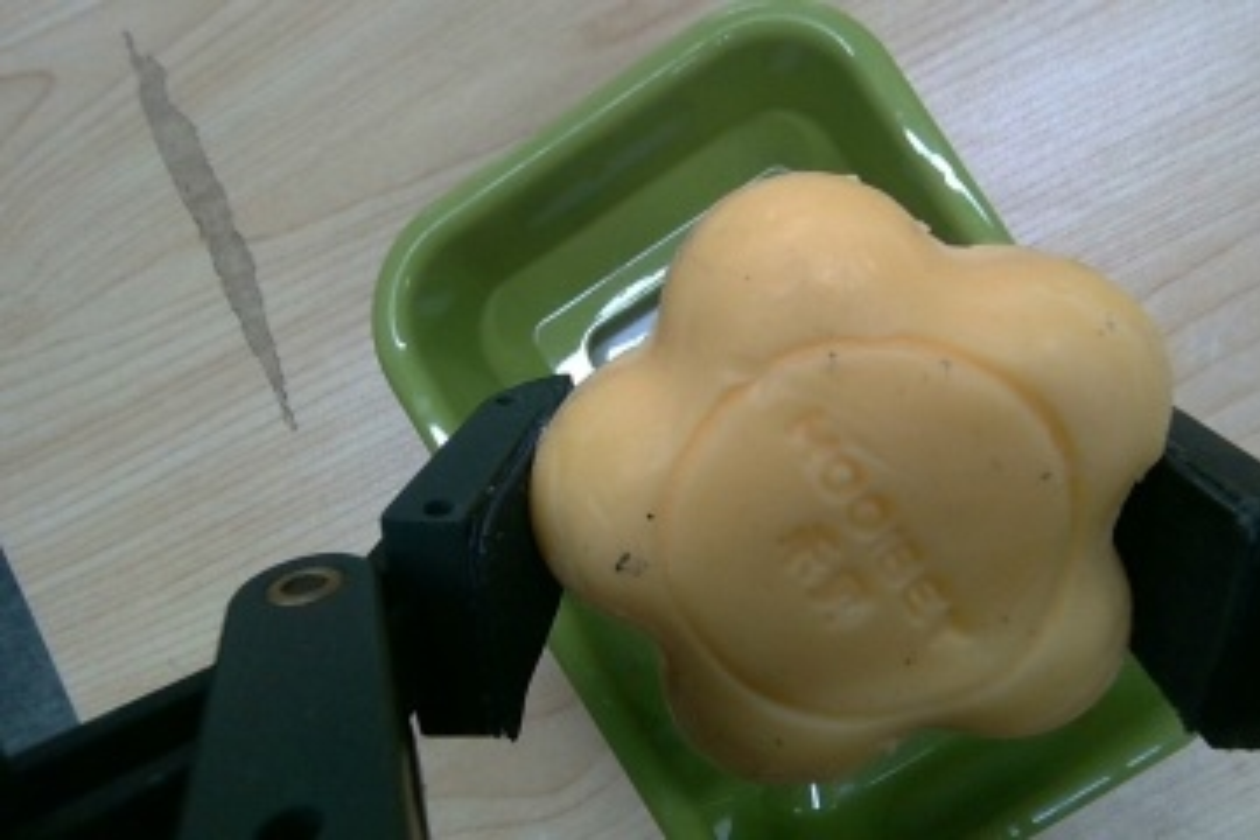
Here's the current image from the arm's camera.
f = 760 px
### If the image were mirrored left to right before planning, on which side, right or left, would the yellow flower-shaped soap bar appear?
left

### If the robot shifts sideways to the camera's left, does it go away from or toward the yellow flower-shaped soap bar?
away from

